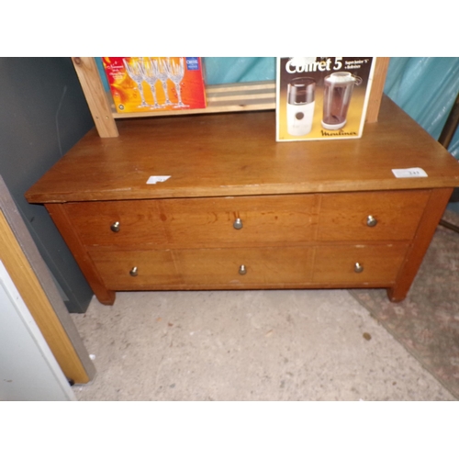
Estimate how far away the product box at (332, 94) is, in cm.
108.3
